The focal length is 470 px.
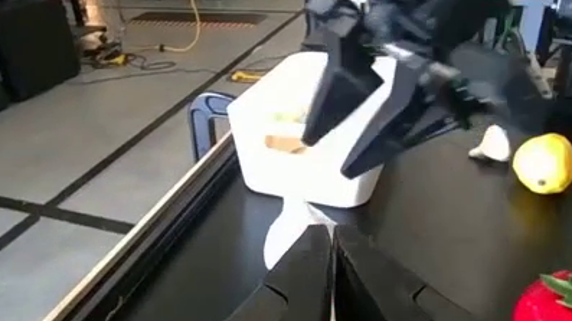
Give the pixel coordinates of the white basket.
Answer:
(296, 134)

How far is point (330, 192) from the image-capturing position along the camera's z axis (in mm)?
416

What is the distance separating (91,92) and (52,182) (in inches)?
47.91

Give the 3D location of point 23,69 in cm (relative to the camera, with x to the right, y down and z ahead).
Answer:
(-176.8, -61.2, 315.7)

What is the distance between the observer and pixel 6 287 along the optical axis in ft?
5.244

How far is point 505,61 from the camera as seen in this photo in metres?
0.213

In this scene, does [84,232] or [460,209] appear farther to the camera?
[84,232]

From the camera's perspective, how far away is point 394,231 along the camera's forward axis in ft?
1.279

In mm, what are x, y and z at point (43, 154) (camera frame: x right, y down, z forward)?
(-1273, -30, 2460)

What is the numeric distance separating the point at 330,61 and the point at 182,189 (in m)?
0.203

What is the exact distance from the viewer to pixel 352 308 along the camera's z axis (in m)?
0.082

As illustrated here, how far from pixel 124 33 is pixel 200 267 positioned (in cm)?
460.5

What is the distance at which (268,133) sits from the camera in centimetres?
41.0

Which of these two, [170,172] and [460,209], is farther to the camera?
[170,172]

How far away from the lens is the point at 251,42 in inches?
159.63

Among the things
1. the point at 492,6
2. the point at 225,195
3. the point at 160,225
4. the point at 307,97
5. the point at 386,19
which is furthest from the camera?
the point at 307,97

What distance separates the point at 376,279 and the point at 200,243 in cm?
32.9

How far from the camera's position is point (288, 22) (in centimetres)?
459.3
